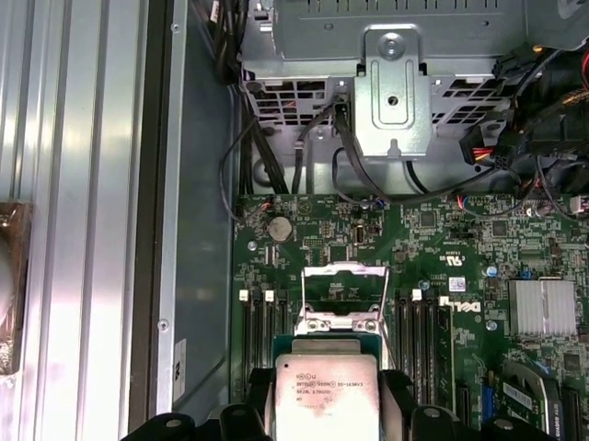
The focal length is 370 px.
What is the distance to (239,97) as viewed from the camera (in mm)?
318

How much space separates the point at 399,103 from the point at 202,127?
0.413ft

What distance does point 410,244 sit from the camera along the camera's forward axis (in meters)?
0.301

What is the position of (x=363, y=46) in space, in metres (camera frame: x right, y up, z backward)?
(0.044, 0.116, -0.234)

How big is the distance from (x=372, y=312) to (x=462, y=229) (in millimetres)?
103

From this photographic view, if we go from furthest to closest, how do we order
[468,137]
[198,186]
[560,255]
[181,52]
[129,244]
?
1. [129,244]
2. [560,255]
3. [468,137]
4. [198,186]
5. [181,52]

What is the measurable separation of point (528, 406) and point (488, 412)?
0.186ft

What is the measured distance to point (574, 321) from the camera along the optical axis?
28.0 centimetres

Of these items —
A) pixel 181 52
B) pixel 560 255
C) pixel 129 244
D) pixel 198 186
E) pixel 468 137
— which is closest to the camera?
pixel 181 52

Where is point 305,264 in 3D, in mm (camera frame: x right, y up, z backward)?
(9, -32, -305)

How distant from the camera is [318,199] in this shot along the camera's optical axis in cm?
30.9

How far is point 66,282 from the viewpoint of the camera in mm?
340

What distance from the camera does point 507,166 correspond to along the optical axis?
21.9cm

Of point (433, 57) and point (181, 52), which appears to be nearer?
point (181, 52)

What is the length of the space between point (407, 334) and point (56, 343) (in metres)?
0.317

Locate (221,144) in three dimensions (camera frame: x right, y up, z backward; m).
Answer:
(-0.056, 0.062, -0.280)

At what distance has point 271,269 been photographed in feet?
1.003

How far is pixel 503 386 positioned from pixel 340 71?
0.250 meters

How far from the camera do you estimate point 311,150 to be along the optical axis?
0.329m

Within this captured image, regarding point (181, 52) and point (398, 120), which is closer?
point (181, 52)

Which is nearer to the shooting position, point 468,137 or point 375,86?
point 375,86

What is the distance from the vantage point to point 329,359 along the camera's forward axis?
147 millimetres

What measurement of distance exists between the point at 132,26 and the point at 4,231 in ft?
0.773
